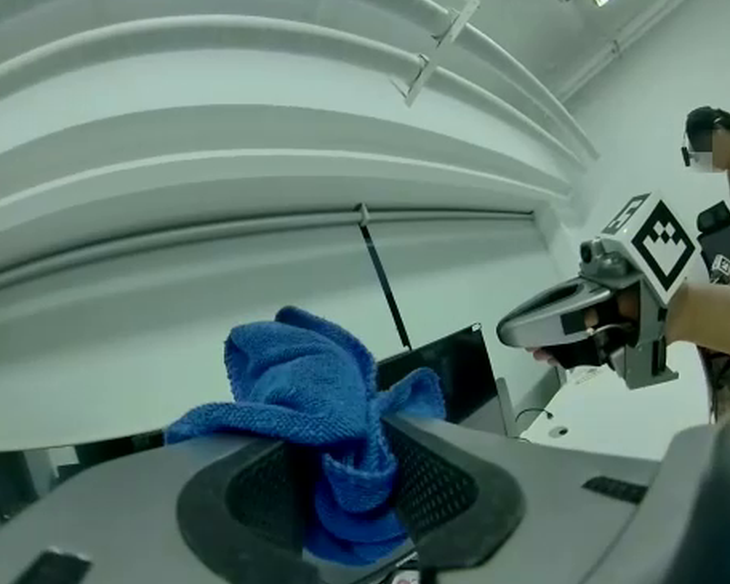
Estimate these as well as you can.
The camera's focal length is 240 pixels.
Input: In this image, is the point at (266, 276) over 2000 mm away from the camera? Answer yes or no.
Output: no
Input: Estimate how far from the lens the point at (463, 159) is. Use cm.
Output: Depth: 123.0 cm.
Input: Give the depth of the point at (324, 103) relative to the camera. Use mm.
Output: Close to 735 mm.
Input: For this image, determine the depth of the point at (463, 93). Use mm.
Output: 812 mm or so.
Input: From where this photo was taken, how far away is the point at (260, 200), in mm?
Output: Around 755 mm.
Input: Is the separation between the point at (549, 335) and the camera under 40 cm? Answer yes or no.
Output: yes
